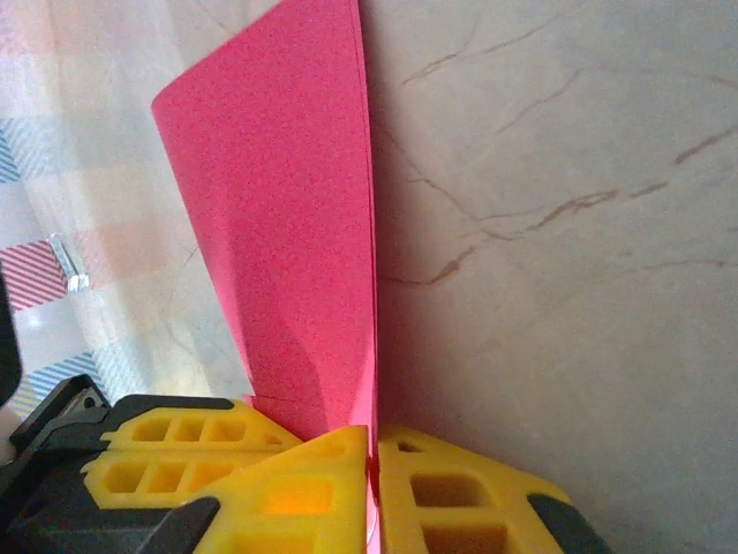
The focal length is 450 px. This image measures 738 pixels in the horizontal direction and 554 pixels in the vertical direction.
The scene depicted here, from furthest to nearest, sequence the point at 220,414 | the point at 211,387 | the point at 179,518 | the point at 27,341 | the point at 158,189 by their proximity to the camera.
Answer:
the point at 27,341, the point at 211,387, the point at 158,189, the point at 220,414, the point at 179,518

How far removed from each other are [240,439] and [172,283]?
0.296 ft

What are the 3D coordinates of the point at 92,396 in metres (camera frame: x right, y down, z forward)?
(-0.109, 0.047, 0.180)

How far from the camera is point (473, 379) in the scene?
0.082 metres

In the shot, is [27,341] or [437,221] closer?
[437,221]

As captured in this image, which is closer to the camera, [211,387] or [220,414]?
[220,414]

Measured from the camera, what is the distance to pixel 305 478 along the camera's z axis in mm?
71

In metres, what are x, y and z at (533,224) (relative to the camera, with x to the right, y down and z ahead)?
(0.024, -0.008, 0.063)

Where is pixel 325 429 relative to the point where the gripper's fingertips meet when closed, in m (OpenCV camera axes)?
(-0.012, 0.008, 0.036)

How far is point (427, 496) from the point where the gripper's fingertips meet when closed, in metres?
0.022

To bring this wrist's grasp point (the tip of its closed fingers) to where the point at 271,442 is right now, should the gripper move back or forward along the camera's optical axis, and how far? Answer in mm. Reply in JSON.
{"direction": "forward", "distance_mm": 50}

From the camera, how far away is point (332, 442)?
82 millimetres

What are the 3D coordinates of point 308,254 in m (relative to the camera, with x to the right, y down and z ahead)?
(-0.013, -0.006, 0.107)

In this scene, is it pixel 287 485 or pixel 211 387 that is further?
pixel 211 387

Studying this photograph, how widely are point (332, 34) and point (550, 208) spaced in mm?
49

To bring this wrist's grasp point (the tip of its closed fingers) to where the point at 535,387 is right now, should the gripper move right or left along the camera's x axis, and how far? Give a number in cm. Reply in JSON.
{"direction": "right", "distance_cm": 2.6}

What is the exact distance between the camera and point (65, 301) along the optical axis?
0.655 metres

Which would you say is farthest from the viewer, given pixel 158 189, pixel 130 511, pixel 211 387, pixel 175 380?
pixel 175 380

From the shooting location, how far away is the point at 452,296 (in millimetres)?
79

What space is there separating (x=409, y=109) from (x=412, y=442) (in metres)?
0.058

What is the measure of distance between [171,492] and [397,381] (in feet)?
0.250

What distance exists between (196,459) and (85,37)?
7.08 inches

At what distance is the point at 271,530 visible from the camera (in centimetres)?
5.8

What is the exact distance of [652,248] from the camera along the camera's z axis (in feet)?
0.174

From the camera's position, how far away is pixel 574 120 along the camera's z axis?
5.5cm

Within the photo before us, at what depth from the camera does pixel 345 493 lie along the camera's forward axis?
0.065 metres

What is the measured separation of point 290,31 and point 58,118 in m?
0.273
